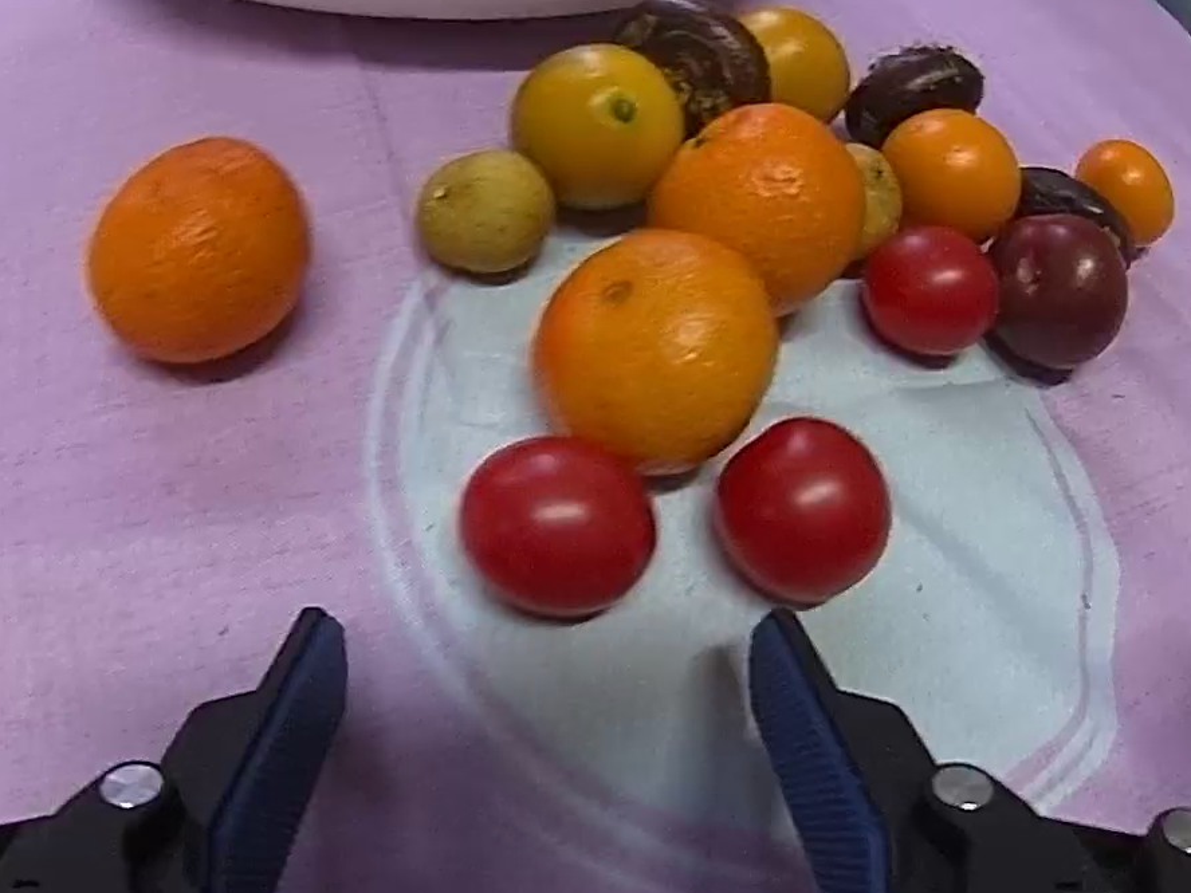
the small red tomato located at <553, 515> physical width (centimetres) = 3.0
